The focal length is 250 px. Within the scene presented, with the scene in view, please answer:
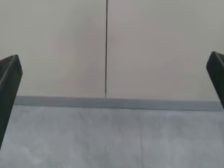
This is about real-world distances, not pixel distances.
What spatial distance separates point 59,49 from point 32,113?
373 millimetres

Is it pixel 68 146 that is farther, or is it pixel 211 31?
pixel 68 146

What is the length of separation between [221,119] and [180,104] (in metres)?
0.161

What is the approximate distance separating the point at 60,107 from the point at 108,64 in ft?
1.109

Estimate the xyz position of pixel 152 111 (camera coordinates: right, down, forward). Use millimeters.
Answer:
(156, 105, 1001)

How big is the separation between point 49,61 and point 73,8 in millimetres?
199

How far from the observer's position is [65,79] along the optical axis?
811 mm

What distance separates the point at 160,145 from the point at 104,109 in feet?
0.817

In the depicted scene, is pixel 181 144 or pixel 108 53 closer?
pixel 108 53

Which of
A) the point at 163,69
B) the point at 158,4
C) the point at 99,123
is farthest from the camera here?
the point at 99,123

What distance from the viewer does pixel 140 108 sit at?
39.54 inches

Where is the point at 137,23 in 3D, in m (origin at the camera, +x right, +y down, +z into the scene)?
(0.066, -0.160, 0.660)

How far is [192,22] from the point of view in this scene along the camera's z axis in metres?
0.658

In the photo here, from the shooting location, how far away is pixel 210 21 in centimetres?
65.7

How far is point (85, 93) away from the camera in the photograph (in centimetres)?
86.4

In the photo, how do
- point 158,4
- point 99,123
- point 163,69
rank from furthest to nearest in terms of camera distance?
point 99,123 → point 163,69 → point 158,4

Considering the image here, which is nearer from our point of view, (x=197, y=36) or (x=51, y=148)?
(x=197, y=36)

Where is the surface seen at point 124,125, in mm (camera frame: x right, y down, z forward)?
(45, 155, 951)

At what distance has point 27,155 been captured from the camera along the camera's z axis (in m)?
0.852

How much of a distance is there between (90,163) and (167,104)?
375 millimetres

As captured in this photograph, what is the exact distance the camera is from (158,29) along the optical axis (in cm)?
67.5

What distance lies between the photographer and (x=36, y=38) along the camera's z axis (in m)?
0.688

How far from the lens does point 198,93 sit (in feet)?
2.854
